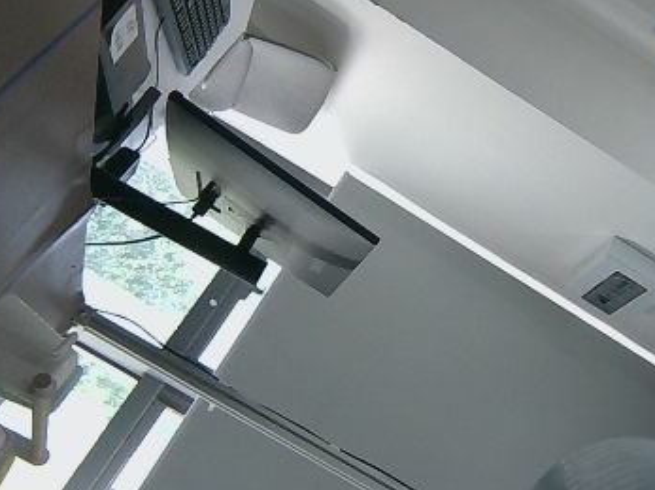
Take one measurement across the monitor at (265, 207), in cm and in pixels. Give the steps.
Actual span ≈ 32.2 cm
Edge pixels: (167, 129), (348, 273)
Apparent span = √((348 − 167)² + (273 − 129)²) = 231 px
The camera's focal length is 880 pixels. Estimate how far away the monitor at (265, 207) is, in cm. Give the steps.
Depth = focal length × actual span / apparent span = 880 × 32.2 / 231 = 122.7 cm
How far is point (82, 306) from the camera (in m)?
1.41
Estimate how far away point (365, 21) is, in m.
2.50
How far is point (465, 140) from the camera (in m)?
2.72
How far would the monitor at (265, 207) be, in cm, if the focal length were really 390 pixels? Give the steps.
Depth = focal length × actual span / apparent span = 390 × 32.2 / 231 = 54.4 cm
